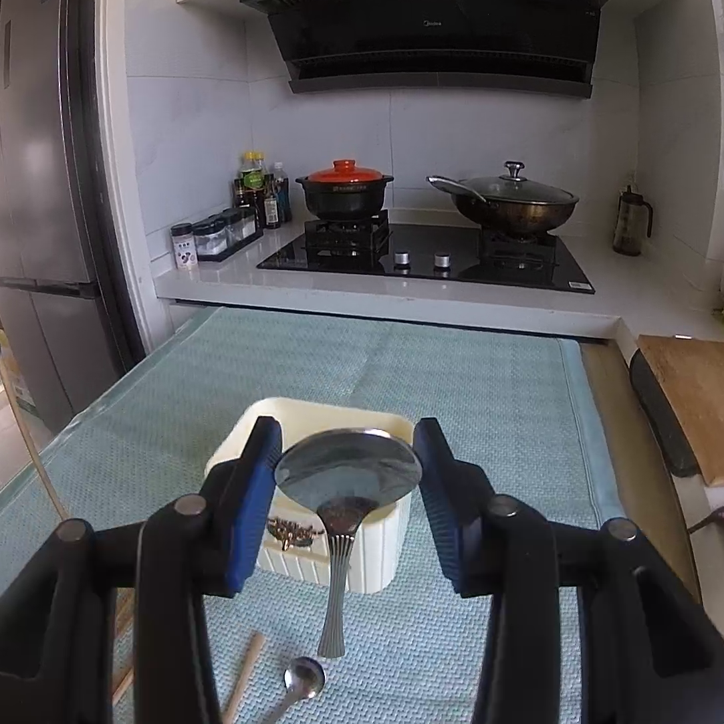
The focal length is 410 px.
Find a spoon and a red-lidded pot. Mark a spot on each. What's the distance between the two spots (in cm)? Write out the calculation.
Spoon: pixel (342, 474), depth ≈ 10.9 cm
Red-lidded pot: pixel (345, 191), depth ≈ 94.6 cm
Difference in the image plane ≈ 34.2 cm
Depth difference = 94.6 - 10.9 = 83.7 cm
Total distance = √(difference in the image plane² + depth difference²) = √(34.2² + 83.7²) = 90.4 cm
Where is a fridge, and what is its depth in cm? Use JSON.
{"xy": [37, 200], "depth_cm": 88.5}
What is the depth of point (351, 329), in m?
0.763
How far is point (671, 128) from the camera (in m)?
0.694
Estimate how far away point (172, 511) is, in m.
0.073
